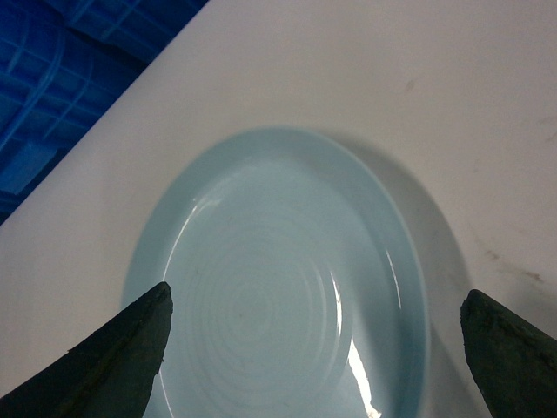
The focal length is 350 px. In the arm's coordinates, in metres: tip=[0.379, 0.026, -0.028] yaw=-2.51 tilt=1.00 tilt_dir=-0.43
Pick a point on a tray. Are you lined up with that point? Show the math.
Tray: at (269, 278)
Going straight down, the gripper lands at: (385, 304)
Offset right in the image ≈ -0.061 m
Offset up in the image ≈ 0.015 m
Image right, in the arm's axes = (cos(yaw), sin(yaw)) = (cos(-2.51), sin(-2.51)) = (-0.807, -0.590)
Image up, in the arm's axes = (-sin(yaw), cos(yaw)) = (0.590, -0.807)
Move = offset right * image right + offset up * image up = -0.061 * (-0.807, -0.590) + 0.015 * (0.590, -0.807) = (0.058, 0.024) m
New position = tip + move = (0.379, 0.026) + (0.058, 0.024) = (0.437, 0.050) m
Length of the move = sqrt(0.058^2 + 0.024^2) = 0.063 m
Lined up (within 0.02 m)? 0.063 >= 0.02, so no
